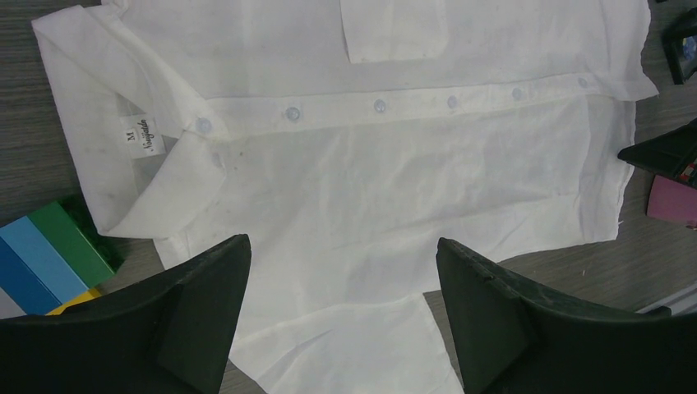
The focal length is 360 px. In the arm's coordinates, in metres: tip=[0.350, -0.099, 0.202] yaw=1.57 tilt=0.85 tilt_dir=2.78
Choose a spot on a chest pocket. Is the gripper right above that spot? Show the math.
Chest pocket: pixel (395, 29)
Spot straight below the gripper: (268, 200)
Offset right in the picture ≈ 0.120 m
Offset up in the picture ≈ 0.160 m
Picture right, in the arm's axes = (cos(yaw), sin(yaw)) = (cos(1.57), sin(1.57)) = (0.001, 1.000)
Picture up, in the arm's axes = (-sin(yaw), cos(yaw)) = (-1.000, 0.001)
Move = offset right · picture right + offset up · picture up = 0.120 · (0.001, 1.000) + 0.160 · (-1.000, 0.001) = (-0.160, 0.120) m
Goal = tip + move = (0.350, -0.099) + (-0.160, 0.120) = (0.190, 0.021) m
Length of the move = √((-0.160)² + 0.120²) = 0.200 m
Lined up (within 0.02 m)? 0.200 ≥ 0.02, so no
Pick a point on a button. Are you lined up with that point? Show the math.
Button: pixel (378, 106)
Spot straight below the gripper: (268, 200)
Offset right in the picture ≈ 0.104 m
Offset up in the picture ≈ 0.087 m
Picture right, in the arm's axes = (cos(yaw), sin(yaw)) = (cos(1.57), sin(1.57)) = (0.001, 1.000)
Picture up, in the arm's axes = (-sin(yaw), cos(yaw)) = (-1.000, 0.001)
Move = offset right · picture right + offset up · picture up = 0.104 · (0.001, 1.000) + 0.087 · (-1.000, 0.001) = (-0.087, 0.104) m
Goal = tip + move = (0.350, -0.099) + (-0.087, 0.104) = (0.263, 0.005) m
Length of the move = √((-0.087)² + 0.104²) = 0.136 m
Lined up (within 0.02 m)? 0.136 ≥ 0.02, so no
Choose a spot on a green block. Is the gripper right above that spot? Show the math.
Green block: pixel (93, 260)
Spot straight below the gripper: (268, 200)
Offset right in the picture ≈ -0.131 m
Offset up in the picture ≈ -0.037 m
Picture right, in the arm's axes = (cos(yaw), sin(yaw)) = (cos(1.57), sin(1.57)) = (0.001, 1.000)
Picture up, in the arm's axes = (-sin(yaw), cos(yaw)) = (-1.000, 0.001)
Move = offset right · picture right + offset up · picture up = -0.131 · (0.001, 1.000) + (-0.037) · (-1.000, 0.001) = (0.037, -0.131) m
Goal = tip + move = (0.350, -0.099) + (0.037, -0.131) = (0.387, -0.230) m
Length of the move = √(0.037² + (-0.131)²) = 0.136 m
Lined up (within 0.02 m)? 0.136 ≥ 0.02, so no
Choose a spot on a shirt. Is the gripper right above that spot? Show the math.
Shirt: pixel (349, 129)
Spot straight below the gripper: (268, 200)
Offset right in the picture ≈ 0.075 m
Offset up in the picture ≈ 0.065 m
Picture right, in the arm's axes = (cos(yaw), sin(yaw)) = (cos(1.57), sin(1.57)) = (0.001, 1.000)
Picture up, in the arm's axes = (-sin(yaw), cos(yaw)) = (-1.000, 0.001)
Move = offset right · picture right + offset up · picture up = 0.075 · (0.001, 1.000) + 0.065 · (-1.000, 0.001) = (-0.065, 0.075) m
Goal = tip + move = (0.350, -0.099) + (-0.065, 0.075) = (0.285, -0.024) m
Length of the move = √((-0.065)² + 0.075²) = 0.099 m
Lined up (within 0.02 m)? 0.099 ≥ 0.02, so no
